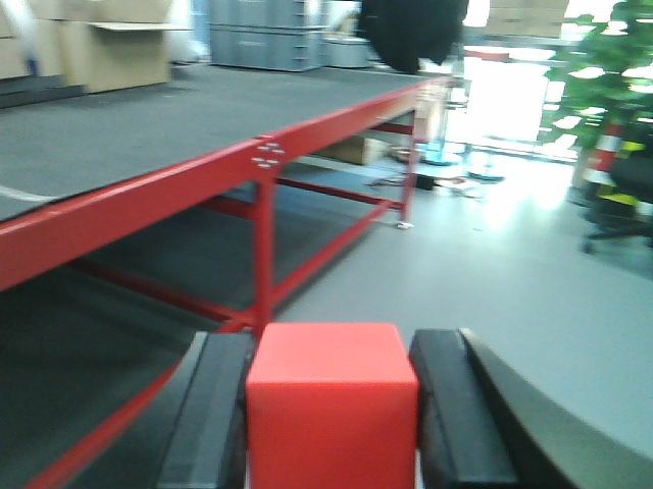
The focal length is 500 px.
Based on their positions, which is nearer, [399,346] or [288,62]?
[399,346]

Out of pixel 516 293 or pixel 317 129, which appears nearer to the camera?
pixel 317 129

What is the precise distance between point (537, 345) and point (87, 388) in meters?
1.48

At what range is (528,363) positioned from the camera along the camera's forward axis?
1724 millimetres

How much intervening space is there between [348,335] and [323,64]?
3.01 meters

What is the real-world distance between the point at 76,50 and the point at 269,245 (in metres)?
1.01

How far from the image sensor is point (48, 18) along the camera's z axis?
179.7cm

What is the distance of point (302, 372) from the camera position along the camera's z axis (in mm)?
100

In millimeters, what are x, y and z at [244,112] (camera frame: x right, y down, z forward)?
(-252, -384, 1673)

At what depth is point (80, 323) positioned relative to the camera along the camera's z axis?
6.101 ft

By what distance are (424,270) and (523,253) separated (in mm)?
569

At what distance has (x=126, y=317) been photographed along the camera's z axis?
1.89 meters

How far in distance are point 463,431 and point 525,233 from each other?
2870mm

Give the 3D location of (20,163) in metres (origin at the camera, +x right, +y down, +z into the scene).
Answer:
(-0.644, -0.143, 1.116)

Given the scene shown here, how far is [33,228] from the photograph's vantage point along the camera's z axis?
2.761 feet

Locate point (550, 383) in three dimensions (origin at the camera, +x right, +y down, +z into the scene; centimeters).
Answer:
(72.2, 48.6, 163.2)

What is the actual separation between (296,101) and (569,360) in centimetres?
131.3

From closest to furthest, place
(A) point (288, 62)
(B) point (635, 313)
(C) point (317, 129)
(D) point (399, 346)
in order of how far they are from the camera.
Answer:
(D) point (399, 346), (C) point (317, 129), (B) point (635, 313), (A) point (288, 62)

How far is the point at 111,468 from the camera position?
0.07 m

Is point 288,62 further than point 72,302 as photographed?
Yes

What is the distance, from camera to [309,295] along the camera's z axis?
2.08 meters

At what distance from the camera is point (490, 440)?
83mm

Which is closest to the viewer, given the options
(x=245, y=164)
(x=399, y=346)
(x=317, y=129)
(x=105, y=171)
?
(x=399, y=346)
